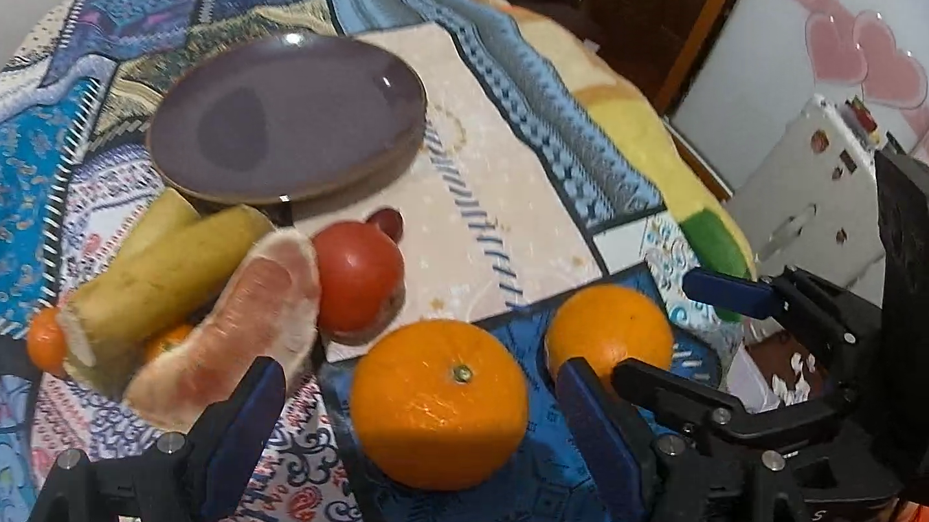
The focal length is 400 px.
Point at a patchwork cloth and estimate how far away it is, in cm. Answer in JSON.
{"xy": [522, 204], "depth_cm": 23.7}
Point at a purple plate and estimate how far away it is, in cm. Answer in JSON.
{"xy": [296, 117], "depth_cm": 25.6}
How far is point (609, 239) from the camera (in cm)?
23.3
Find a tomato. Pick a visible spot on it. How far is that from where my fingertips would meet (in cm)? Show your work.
Where the fingertips would meet: pixel (420, 359), depth ≈ 13.1 cm
Tomato: pixel (360, 262), depth ≈ 16.0 cm
Ahead = object depth - fingertip depth = 16.0 - 13.1 = 2.9 cm
Right of the fingertips ≈ -2.4 cm
Down from the fingertips ≈ -3.2 cm
Straight-line distance = √(ahead² + right² + down²) = √(2.9² + (-2.4)² + (-3.2)²) = 4.9 cm
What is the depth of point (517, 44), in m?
0.345
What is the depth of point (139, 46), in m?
0.303
